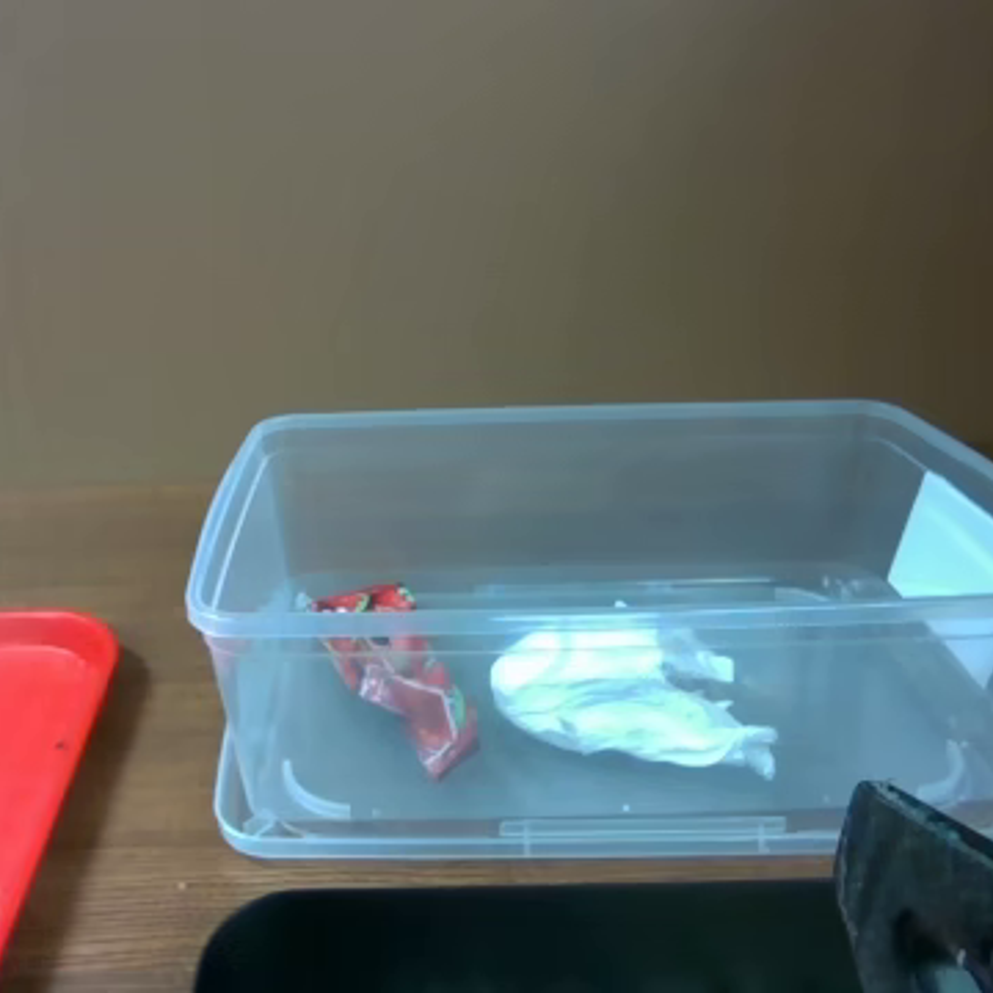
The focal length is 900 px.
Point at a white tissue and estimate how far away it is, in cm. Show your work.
Location: (622, 688)
Endpoints: (489, 674), (730, 706)
Size in the image = √((730 - 489)² + (706 - 674)²) = 243 px
Actual size ≈ 8.6 cm
Depth = focal length × actual size / size in the image = 900 × 8.6 / 243 = 31.9 cm
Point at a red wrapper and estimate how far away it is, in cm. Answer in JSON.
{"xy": [395, 671], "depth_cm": 29.5}
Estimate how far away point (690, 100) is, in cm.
53.4
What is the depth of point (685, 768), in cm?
32.5
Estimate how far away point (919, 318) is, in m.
0.603
